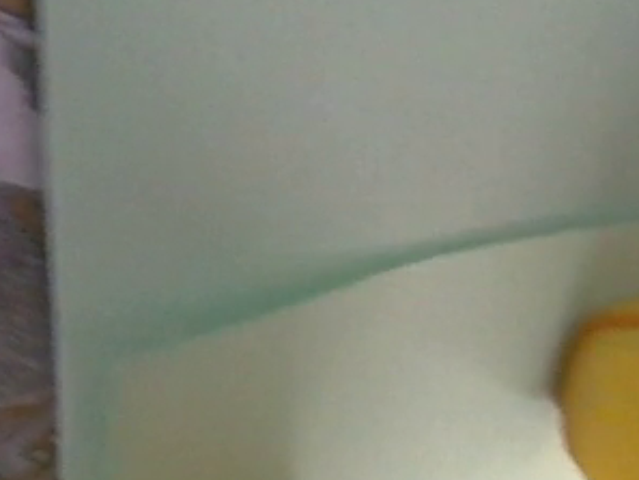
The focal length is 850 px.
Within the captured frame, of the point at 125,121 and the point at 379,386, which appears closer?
the point at 125,121

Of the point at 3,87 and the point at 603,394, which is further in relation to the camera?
the point at 603,394

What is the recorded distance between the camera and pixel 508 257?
97 millimetres

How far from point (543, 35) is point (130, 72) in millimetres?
44

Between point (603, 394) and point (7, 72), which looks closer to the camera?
point (7, 72)

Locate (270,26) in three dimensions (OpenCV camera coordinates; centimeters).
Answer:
(-0.4, -1.8, 7.4)

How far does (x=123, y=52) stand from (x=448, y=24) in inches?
1.28

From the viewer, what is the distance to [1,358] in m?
0.072

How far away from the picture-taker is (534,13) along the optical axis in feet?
0.288

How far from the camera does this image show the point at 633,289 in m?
0.110

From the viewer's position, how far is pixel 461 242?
0.094 meters

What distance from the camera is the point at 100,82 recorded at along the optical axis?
6.8 cm

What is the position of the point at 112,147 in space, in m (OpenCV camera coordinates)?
(-0.017, -0.008, 0.071)

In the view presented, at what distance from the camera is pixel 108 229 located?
73 millimetres

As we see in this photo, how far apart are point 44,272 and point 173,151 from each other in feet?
0.050

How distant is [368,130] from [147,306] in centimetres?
2.7

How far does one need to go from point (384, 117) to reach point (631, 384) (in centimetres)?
4.1

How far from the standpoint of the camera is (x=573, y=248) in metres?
0.102

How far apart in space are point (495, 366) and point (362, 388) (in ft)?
0.062

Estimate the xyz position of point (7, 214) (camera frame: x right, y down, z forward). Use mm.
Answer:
(-26, -2, 68)

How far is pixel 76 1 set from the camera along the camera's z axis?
0.213 feet
